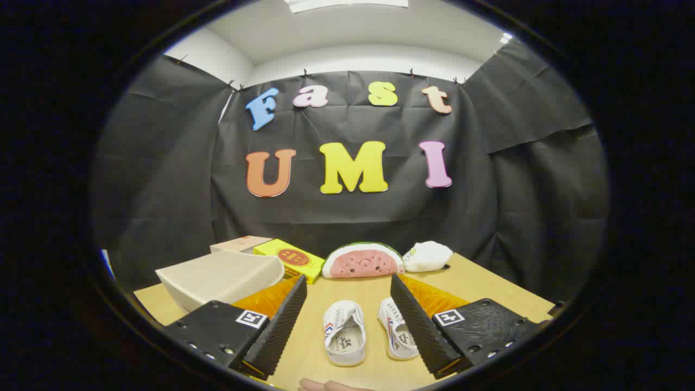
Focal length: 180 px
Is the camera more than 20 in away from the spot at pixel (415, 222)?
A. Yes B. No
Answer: A. Yes
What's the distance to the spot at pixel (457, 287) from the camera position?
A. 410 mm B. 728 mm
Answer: A. 410 mm
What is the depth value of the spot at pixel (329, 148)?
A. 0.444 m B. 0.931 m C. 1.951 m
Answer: B. 0.931 m
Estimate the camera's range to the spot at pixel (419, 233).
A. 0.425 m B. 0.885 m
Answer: B. 0.885 m
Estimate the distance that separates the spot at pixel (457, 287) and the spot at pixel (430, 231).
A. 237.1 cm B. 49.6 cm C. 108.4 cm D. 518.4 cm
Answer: B. 49.6 cm
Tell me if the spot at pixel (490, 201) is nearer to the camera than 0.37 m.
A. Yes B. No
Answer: B. No
